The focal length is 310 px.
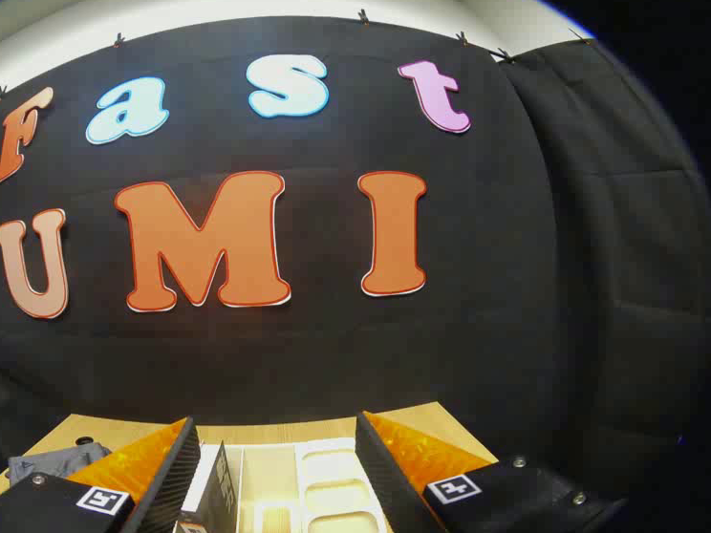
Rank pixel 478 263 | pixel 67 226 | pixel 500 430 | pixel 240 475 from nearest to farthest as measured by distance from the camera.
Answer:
pixel 240 475, pixel 67 226, pixel 478 263, pixel 500 430

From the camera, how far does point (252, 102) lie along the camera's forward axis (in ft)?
1.758

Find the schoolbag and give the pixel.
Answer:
[51, 463]

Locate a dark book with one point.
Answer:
(217, 504)

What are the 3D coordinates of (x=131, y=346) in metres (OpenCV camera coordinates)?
(-0.498, 0.204, 0.532)

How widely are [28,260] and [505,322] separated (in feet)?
4.164

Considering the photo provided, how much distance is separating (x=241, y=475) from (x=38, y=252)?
0.697 m

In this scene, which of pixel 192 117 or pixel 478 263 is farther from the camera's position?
pixel 478 263

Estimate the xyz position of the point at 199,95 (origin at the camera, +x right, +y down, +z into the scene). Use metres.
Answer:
(-0.291, -0.429, 0.495)

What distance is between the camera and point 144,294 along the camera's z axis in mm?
517

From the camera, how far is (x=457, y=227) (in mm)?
698

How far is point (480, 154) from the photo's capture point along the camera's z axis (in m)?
0.714

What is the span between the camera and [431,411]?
0.739m

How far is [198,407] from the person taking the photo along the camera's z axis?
616mm

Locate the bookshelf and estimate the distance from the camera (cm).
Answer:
(320,504), 28.0 cm

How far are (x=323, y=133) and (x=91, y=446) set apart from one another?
3.213 feet

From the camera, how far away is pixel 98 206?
0.455 m

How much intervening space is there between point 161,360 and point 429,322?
64.9 centimetres

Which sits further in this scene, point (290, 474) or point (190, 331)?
point (190, 331)

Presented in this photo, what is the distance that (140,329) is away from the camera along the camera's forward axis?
1.743ft
